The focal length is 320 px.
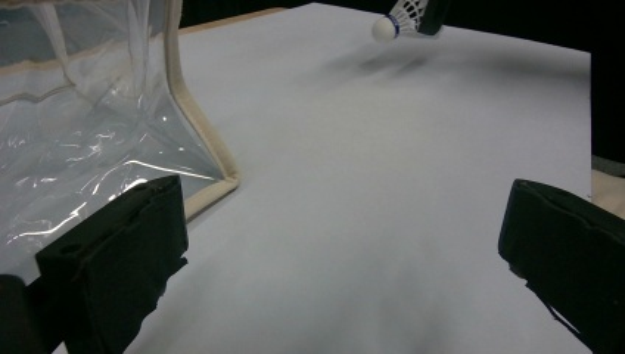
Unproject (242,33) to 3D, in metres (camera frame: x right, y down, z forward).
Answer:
(-0.107, -0.219, 0.484)

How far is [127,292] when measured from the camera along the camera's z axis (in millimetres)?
65

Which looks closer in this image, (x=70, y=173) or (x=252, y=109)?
(x=70, y=173)

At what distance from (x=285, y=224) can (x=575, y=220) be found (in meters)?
0.13

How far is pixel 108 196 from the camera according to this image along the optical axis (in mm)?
192

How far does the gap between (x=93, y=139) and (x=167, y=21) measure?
0.13 metres

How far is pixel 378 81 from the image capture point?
0.35m

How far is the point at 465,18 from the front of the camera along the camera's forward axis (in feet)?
2.06

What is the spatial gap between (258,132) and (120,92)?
15.5 centimetres

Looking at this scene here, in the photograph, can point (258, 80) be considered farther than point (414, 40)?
No

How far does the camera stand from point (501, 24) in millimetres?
612

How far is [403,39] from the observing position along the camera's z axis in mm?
491

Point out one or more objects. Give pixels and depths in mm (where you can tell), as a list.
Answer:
- clear bag [89,126]
- shuttlecock [401,21]: 333 mm

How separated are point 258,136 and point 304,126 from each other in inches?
1.59

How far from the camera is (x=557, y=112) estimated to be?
318mm

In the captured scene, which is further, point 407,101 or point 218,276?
point 407,101

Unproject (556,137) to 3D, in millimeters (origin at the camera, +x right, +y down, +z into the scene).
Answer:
(212, -35, 276)

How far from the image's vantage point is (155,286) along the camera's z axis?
0.07 metres
